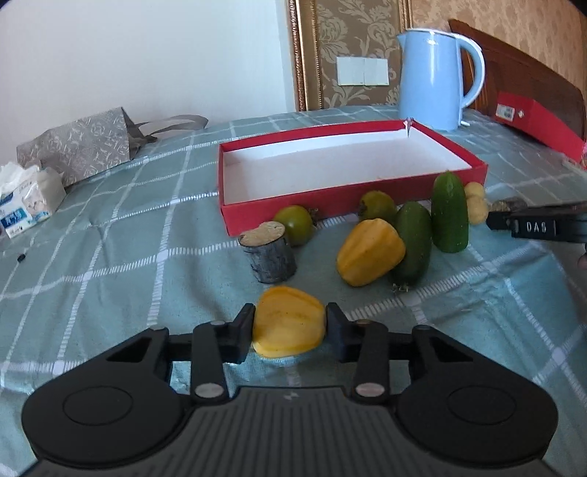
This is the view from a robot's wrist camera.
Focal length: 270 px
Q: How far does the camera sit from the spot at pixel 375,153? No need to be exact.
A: About 0.38 m
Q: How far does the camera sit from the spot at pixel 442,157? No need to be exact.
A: About 0.35 m
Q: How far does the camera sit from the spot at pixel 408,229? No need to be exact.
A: About 0.19 m
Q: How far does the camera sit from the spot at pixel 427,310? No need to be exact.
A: About 0.17 m
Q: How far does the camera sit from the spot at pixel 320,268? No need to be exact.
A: About 0.21 m
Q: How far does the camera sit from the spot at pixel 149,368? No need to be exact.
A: About 0.06 m
